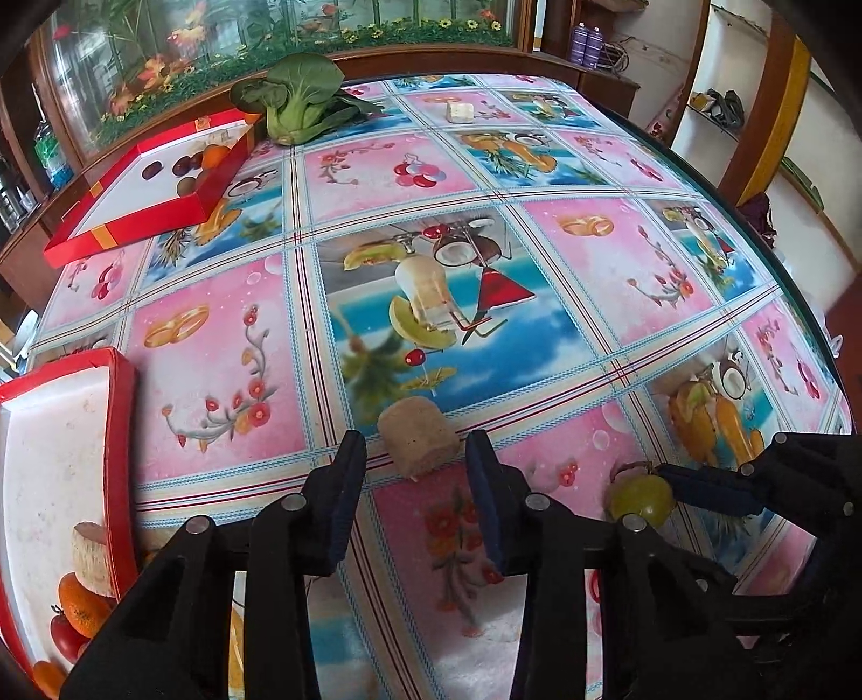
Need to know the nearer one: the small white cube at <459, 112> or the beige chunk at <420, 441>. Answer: The beige chunk is nearer.
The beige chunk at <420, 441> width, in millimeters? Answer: Looks like 23 mm.
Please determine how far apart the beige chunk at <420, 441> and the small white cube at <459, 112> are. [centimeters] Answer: Best guess: 34.4 cm.
